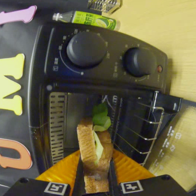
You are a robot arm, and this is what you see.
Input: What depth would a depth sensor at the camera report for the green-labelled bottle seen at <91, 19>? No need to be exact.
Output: I'd estimate 11 in.
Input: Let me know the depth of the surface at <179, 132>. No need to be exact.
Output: That's 6 in.
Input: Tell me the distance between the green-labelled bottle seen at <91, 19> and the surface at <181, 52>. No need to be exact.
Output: Close to 11 in.
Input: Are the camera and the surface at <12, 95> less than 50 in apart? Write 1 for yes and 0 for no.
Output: 1
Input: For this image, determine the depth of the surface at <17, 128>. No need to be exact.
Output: It's about 21 in away.
